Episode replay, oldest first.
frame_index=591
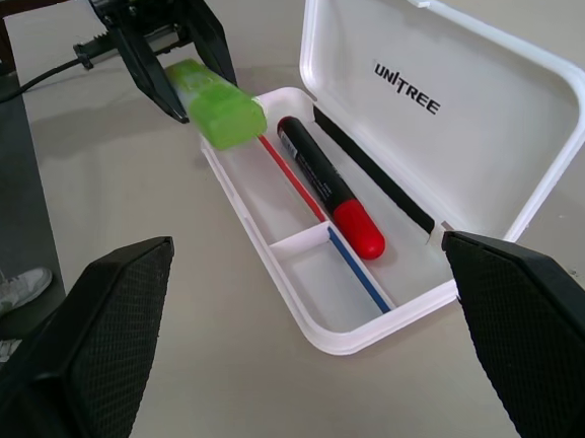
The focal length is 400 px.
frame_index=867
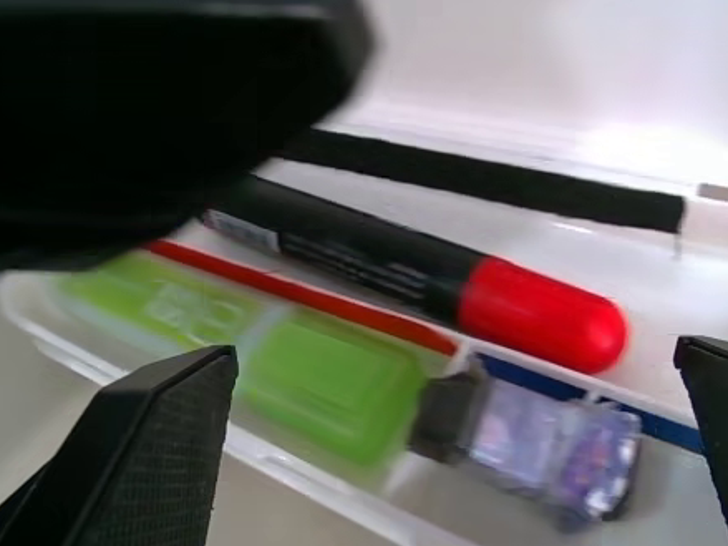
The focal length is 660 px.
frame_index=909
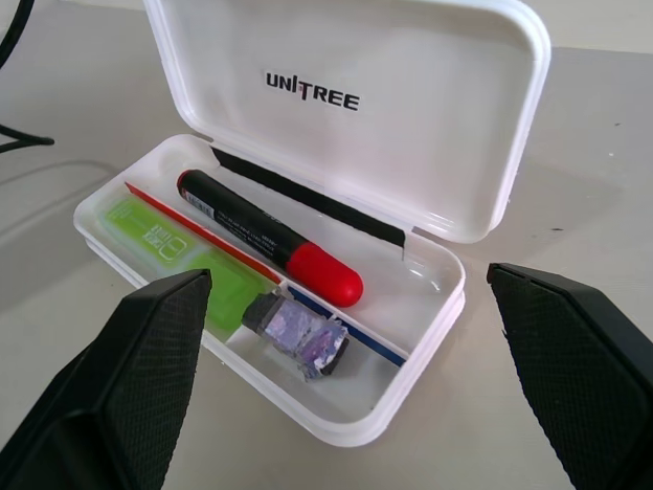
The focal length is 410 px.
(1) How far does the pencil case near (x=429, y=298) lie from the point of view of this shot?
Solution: Approx. 17.7 centimeters
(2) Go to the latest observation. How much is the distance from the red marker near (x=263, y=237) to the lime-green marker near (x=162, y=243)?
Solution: Approx. 5.6 centimeters
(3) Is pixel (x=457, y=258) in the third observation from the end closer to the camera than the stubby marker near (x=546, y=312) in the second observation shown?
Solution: Yes
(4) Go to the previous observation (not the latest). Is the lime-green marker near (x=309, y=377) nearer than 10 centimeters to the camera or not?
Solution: No
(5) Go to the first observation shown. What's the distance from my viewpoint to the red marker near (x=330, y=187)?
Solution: Approx. 23.6 centimeters
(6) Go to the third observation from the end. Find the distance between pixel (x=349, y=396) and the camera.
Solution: Approx. 17.4 centimeters
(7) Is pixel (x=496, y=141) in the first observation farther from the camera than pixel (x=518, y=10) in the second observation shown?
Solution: Yes
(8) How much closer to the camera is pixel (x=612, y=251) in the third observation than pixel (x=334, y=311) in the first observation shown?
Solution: 3.1 centimeters
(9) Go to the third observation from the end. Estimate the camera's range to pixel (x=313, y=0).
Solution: Approx. 26.8 centimeters
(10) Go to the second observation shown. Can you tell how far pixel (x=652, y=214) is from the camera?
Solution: Approx. 14.4 centimeters
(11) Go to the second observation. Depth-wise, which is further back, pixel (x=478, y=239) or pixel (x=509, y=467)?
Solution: Pixel (x=478, y=239)
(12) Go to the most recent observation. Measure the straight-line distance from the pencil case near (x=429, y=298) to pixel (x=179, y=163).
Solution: Approx. 17.5 centimeters
